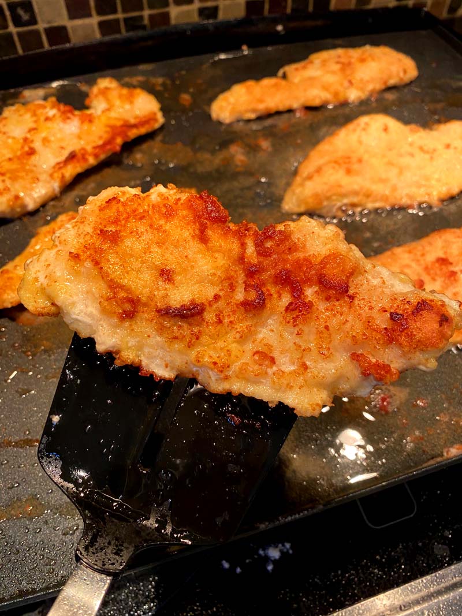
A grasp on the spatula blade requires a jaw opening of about 9 cm.
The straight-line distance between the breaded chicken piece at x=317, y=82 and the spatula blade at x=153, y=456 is 31 cm.
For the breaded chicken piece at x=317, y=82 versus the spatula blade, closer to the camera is the spatula blade.
